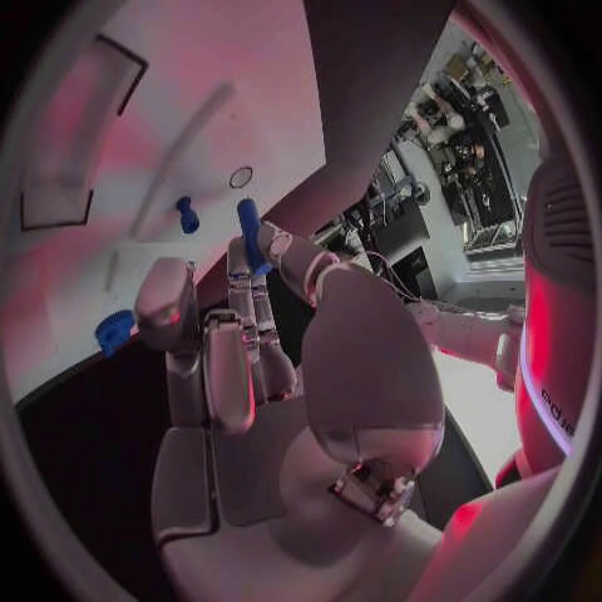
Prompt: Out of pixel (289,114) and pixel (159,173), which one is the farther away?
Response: pixel (289,114)

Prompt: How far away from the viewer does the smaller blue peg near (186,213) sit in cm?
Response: 9.9

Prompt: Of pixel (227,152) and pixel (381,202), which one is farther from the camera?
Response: pixel (381,202)

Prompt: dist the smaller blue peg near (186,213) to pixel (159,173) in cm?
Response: 3.1

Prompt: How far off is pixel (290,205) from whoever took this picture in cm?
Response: 26.2

